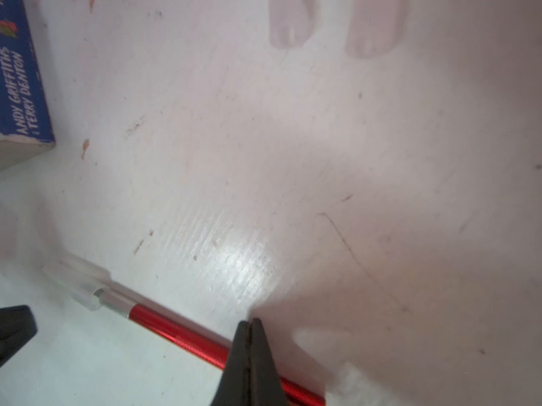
The distance between the camera and pixel x=154, y=117 comes out to 3.9 in.
In camera coordinates, pixel x=257, y=62 has a depth of 3.4 in.
Looking through the camera, pixel x=223, y=378 is about 2.5 in away.
The vector from pixel x=154, y=117 to pixel x=223, y=378 has a length of 3.9 in.
The real-world distance between pixel x=342, y=156 and pixel x=195, y=67 is approximately 2.7 in.
Pixel x=54, y=327 and pixel x=408, y=206 sit about 8.2 in from each other.
